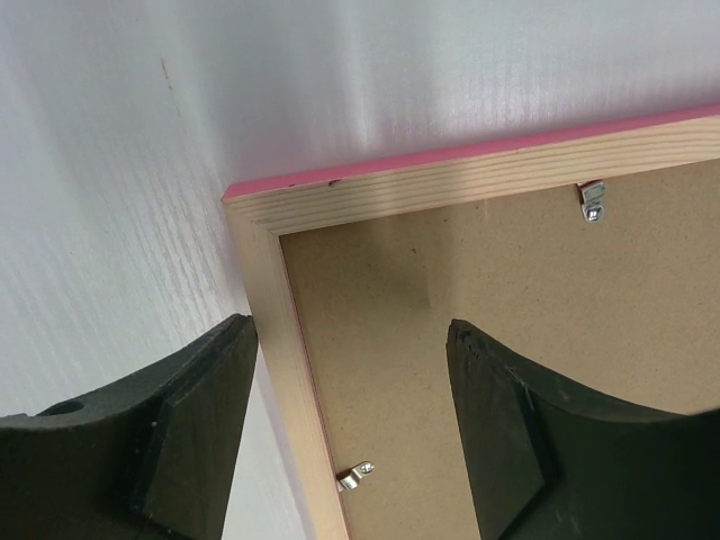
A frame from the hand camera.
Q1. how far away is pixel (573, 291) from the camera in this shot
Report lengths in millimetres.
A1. Close to 169 millimetres.

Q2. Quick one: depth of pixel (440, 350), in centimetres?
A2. Approximately 17.2 centimetres.

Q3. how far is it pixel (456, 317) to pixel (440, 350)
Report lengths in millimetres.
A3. My estimate is 15 millimetres.

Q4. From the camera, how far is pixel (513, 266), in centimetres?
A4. About 16.1 centimetres from the camera.

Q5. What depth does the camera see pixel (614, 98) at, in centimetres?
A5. It's 14.8 centimetres away.

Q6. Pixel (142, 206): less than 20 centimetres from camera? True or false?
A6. True.

